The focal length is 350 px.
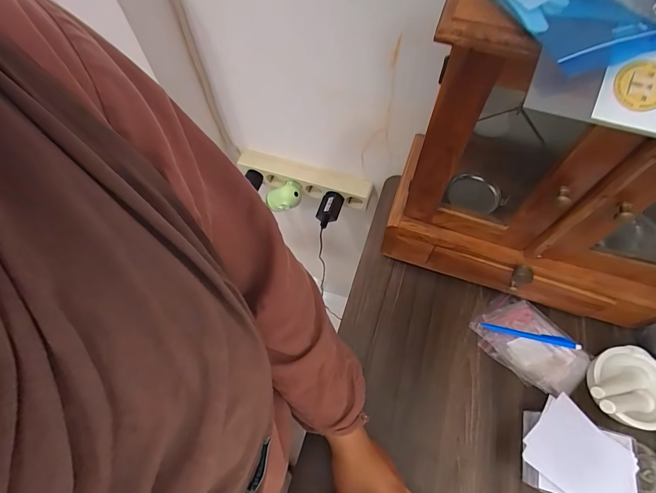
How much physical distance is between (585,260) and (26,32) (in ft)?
1.784

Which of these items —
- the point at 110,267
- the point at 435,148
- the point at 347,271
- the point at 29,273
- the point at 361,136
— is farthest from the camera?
the point at 347,271

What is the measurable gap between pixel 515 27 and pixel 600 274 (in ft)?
1.167

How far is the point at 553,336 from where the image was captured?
20.34 inches

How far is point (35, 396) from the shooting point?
0.124 meters

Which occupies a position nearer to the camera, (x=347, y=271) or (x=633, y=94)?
(x=633, y=94)

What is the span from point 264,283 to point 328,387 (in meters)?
0.148

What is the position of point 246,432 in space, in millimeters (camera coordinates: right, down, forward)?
(-45, 103, 196)

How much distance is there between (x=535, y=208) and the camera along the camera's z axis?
383mm

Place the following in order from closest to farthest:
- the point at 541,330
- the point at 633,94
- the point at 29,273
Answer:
the point at 29,273
the point at 633,94
the point at 541,330

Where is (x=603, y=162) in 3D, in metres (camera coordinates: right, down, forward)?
(0.246, -0.074, 0.316)

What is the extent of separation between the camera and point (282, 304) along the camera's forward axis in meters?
0.309

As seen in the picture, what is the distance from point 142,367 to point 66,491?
45 millimetres

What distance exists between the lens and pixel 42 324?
12.7 centimetres

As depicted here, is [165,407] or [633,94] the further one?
[633,94]

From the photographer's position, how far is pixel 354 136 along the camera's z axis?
25.46 inches

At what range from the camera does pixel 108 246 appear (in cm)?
14.9

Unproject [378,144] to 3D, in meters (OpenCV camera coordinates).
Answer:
(0.091, -0.184, 0.639)

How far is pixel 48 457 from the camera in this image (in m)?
0.124

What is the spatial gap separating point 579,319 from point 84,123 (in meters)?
0.653

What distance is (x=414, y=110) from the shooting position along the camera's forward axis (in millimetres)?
531

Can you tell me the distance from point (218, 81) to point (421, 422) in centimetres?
64.1

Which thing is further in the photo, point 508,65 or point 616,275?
point 616,275
